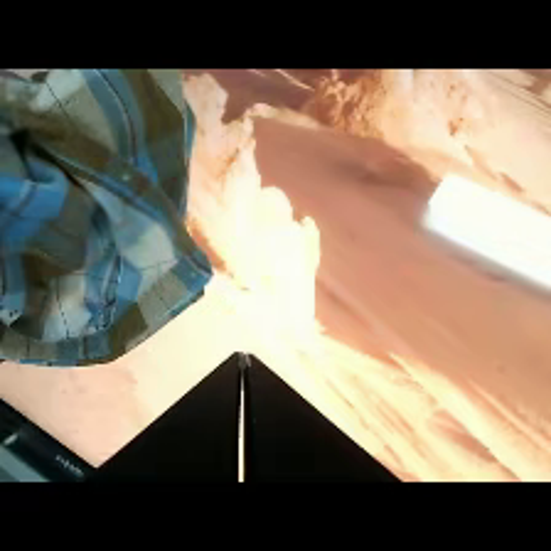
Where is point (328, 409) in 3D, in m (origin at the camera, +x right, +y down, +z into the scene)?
(0.069, 0.080, 0.435)

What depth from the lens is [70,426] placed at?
1.668ft

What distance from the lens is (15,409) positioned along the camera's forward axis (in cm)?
52.7

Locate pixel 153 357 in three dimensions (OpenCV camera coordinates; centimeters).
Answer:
(-7.4, 4.5, 48.9)

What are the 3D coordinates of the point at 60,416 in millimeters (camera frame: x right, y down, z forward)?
(-162, 101, 511)

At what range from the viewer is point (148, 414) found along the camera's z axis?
486mm

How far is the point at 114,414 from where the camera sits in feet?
1.628

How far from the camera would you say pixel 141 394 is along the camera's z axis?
1.606ft

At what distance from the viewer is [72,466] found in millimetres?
511

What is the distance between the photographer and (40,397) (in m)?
0.516

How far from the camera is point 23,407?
52.2 cm

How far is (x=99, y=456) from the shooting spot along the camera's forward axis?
49.7 centimetres
